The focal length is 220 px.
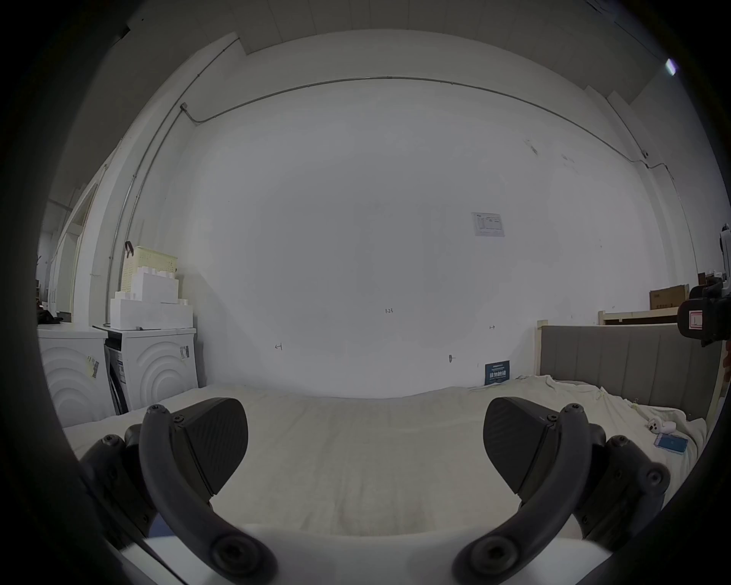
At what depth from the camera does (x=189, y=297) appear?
4.082 feet

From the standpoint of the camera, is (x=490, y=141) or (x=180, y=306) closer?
(x=180, y=306)

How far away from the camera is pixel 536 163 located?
1.23 meters

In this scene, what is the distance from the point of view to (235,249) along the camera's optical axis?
125.4cm

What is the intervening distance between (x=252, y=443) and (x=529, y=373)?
1510mm

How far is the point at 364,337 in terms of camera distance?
45.45 inches

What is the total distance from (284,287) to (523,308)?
1.47 m

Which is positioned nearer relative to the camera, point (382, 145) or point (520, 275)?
point (520, 275)

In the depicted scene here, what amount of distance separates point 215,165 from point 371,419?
7.149 ft

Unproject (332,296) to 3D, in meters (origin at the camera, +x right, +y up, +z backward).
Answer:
(-0.185, -0.020, -1.187)

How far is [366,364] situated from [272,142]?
1.77m

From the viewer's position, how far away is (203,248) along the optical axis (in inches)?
50.26

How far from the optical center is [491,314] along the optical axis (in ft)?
3.71

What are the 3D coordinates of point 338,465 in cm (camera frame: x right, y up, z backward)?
(-7.7, -47.6, -46.9)

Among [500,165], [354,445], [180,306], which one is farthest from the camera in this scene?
[500,165]

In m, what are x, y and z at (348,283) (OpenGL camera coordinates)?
(-0.101, 0.053, -1.191)

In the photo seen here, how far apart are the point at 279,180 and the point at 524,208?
5.692 ft

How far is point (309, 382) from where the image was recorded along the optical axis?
1.14m

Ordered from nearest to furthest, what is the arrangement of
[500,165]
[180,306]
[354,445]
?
[354,445]
[180,306]
[500,165]

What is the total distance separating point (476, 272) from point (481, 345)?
42.9cm

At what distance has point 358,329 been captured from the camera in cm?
116.1

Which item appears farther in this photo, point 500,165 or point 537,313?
point 500,165

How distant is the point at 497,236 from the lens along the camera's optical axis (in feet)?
3.87
